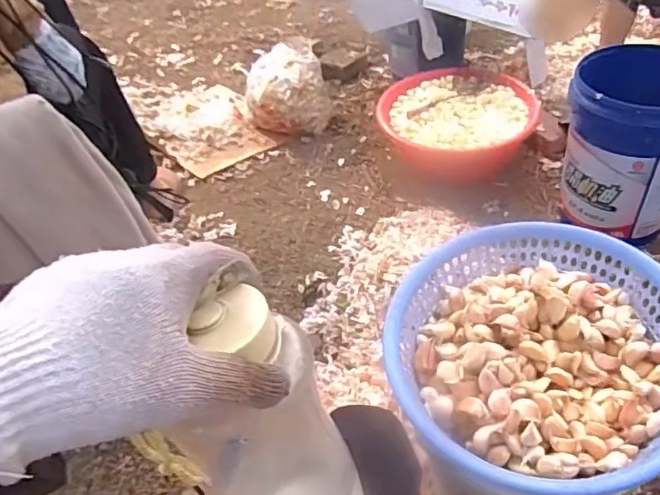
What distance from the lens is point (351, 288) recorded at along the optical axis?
1.208 m

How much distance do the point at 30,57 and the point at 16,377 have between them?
0.837m

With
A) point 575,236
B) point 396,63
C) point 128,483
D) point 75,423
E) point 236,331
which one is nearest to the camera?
point 75,423

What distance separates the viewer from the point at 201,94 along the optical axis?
6.338 feet

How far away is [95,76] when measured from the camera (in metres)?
1.185

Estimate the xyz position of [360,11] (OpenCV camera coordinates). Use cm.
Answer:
(11.1, -69.1, 167.7)

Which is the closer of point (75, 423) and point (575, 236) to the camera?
point (75, 423)

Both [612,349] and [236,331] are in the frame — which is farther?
[612,349]

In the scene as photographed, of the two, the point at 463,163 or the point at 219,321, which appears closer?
the point at 219,321

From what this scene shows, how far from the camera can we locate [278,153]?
5.595 ft

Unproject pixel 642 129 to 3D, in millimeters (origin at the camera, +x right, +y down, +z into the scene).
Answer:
(624, -236, 986)

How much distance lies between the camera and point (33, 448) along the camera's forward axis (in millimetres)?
230

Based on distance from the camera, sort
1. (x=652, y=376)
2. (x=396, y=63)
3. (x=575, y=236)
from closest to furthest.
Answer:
(x=652, y=376), (x=575, y=236), (x=396, y=63)

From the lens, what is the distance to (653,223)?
1150mm

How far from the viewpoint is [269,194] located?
1563 millimetres

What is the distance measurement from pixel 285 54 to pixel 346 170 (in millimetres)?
420

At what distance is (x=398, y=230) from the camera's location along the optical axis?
1351 millimetres

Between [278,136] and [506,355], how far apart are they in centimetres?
130.3

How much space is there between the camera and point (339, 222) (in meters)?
1.419

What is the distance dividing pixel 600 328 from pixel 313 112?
1.327m

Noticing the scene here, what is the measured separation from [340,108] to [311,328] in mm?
954

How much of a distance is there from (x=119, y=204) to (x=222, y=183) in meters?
0.823

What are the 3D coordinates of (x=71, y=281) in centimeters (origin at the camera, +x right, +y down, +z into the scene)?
(-11.2, 1.8, 26.1)
